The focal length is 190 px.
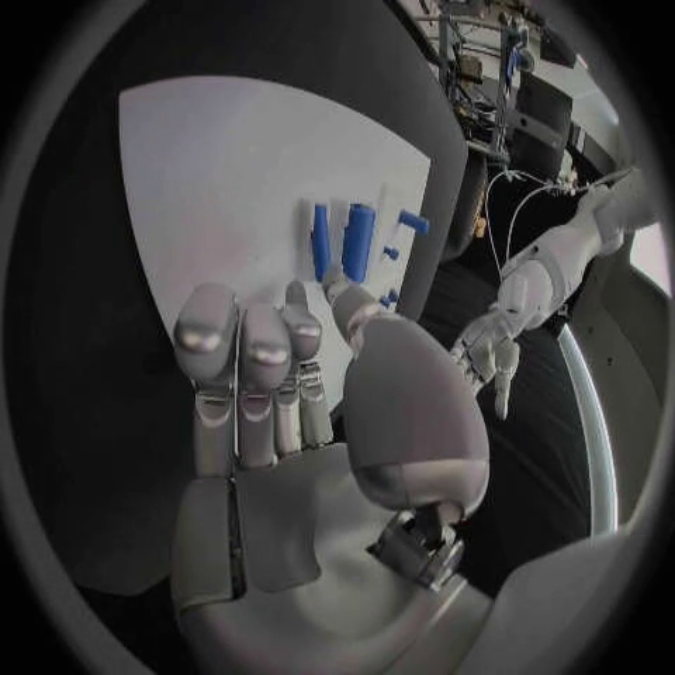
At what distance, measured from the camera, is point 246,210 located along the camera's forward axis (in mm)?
102

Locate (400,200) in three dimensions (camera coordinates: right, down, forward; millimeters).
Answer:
(94, -153, 229)

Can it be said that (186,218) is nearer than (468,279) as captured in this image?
Yes

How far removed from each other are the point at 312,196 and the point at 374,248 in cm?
11.8

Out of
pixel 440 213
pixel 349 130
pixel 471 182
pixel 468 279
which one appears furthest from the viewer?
pixel 468 279

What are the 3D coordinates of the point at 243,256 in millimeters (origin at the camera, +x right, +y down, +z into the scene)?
(-60, -44, 116)

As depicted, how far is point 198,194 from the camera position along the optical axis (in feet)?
0.251

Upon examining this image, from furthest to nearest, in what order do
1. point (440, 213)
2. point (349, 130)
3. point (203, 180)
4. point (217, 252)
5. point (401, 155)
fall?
point (440, 213), point (401, 155), point (349, 130), point (217, 252), point (203, 180)

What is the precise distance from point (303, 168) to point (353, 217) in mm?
54

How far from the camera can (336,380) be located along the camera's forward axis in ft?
1.074

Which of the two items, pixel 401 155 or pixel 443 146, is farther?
pixel 443 146

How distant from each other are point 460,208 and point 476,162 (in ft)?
0.961

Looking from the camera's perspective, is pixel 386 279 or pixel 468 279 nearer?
pixel 386 279

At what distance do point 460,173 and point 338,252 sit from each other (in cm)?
58.9

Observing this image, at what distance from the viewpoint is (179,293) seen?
0.091 m

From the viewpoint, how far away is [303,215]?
137mm

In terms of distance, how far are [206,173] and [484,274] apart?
128.66 inches

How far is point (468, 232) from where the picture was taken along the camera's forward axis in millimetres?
1116

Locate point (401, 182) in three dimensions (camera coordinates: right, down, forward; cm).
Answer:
(9.3, -16.8, 21.4)

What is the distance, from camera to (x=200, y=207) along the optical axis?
0.080m

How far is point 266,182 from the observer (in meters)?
0.102

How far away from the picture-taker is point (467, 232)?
1111 mm

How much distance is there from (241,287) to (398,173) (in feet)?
0.719
